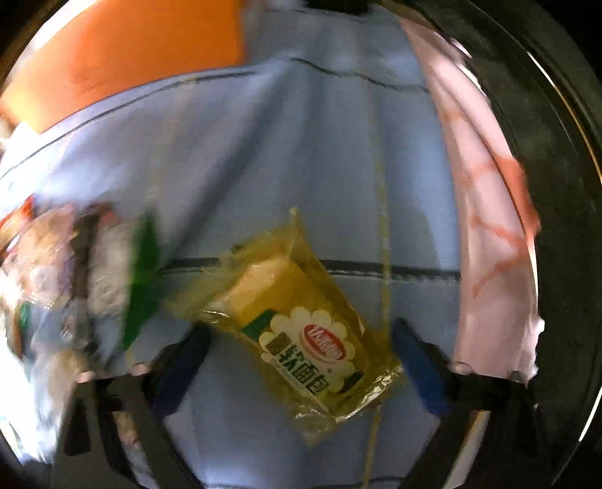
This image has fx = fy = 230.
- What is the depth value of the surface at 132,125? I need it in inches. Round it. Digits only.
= 5
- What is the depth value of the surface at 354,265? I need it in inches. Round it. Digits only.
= 5
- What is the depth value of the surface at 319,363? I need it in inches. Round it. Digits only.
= 4
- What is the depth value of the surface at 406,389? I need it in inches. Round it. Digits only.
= 5
